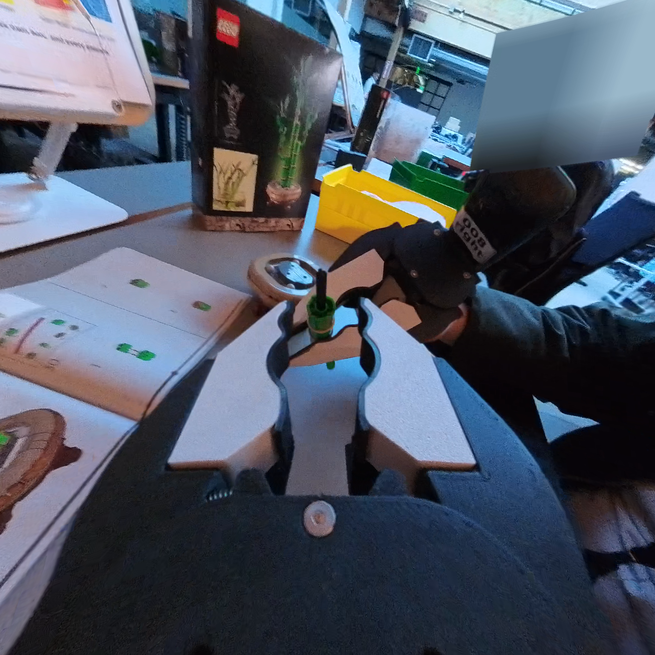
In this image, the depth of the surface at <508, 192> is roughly 0.142 m.
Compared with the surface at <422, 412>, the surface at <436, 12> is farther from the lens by 4.717 m.
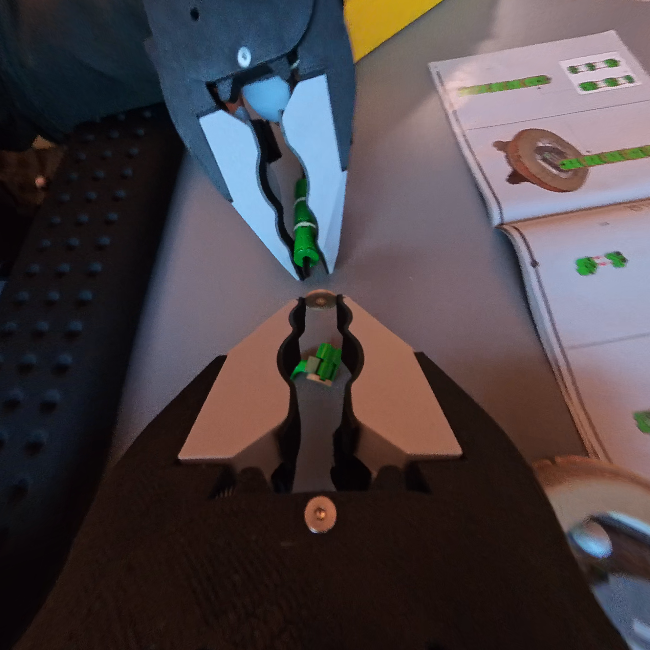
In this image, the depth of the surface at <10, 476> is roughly 0.148 m.
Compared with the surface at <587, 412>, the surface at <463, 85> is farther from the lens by 0.096 m.
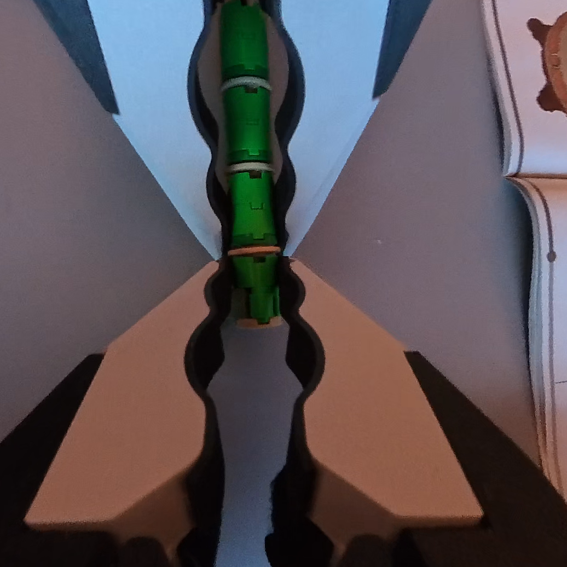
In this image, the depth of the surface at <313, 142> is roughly 0.123 m.
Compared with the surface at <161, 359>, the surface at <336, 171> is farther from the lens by 0.041 m.
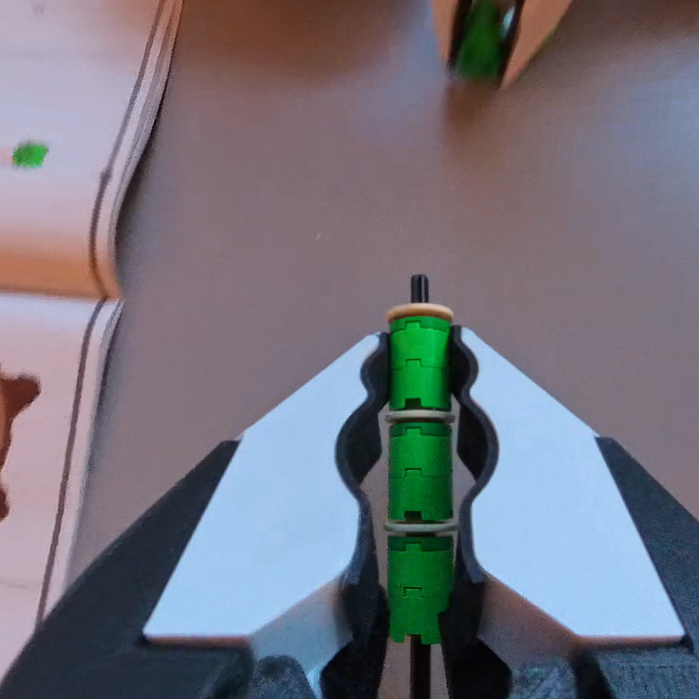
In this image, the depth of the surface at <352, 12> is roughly 0.216 m.
